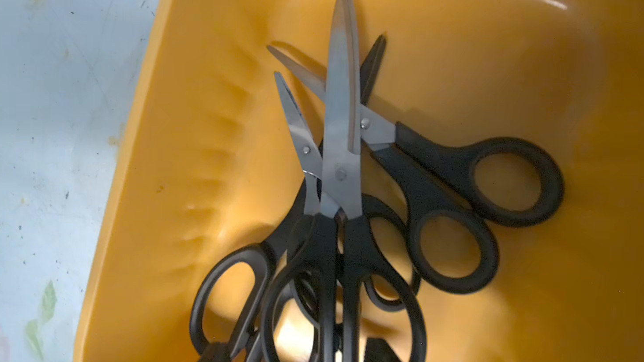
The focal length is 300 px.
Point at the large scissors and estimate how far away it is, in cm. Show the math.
Pixel: (406, 153)
Opposite edges: (433, 284), (462, 147)
Span in pixels = √((462 − 433)² + (284 − 147)²) = 140 px
True span ≈ 5.6 cm
Distance from the camera = focal length × true span / span in pixels = 300 × 5.6 / 140 = 12.0 cm
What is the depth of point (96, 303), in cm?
11.7
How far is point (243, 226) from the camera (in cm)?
16.7
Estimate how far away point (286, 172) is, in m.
0.16
